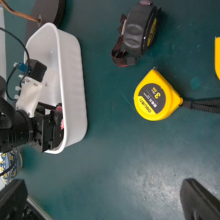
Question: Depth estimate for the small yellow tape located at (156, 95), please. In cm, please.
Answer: 22.4 centimetres

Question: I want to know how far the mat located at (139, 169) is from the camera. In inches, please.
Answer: 10.9 inches

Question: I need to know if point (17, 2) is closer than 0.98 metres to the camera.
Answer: yes

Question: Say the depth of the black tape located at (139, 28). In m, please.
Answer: 0.198 metres

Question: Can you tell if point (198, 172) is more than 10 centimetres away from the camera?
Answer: yes

